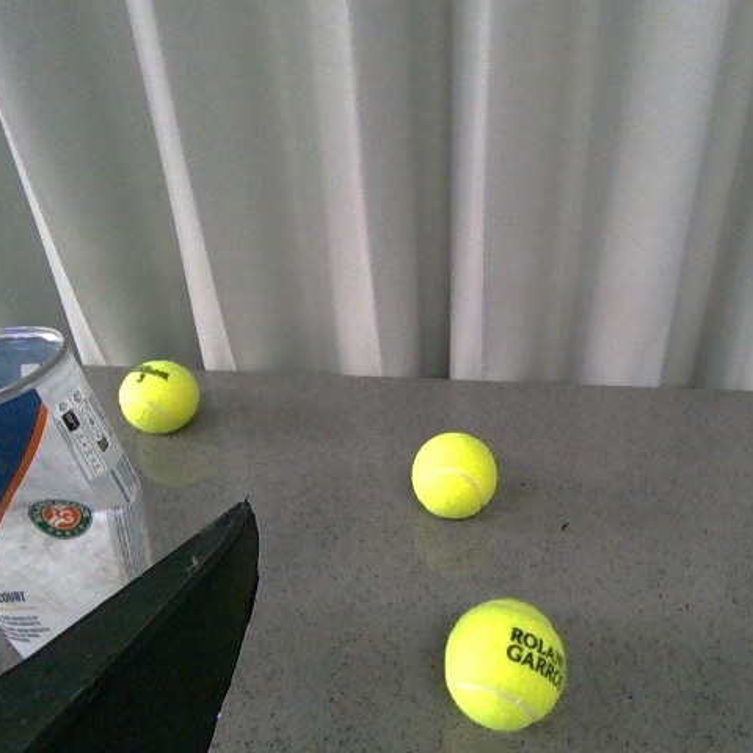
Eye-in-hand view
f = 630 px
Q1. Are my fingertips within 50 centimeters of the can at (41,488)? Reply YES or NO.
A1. YES

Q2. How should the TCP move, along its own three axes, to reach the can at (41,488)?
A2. 17.8 centimeters left, then 9.3 centimeters down, then 12.1 centimeters forward

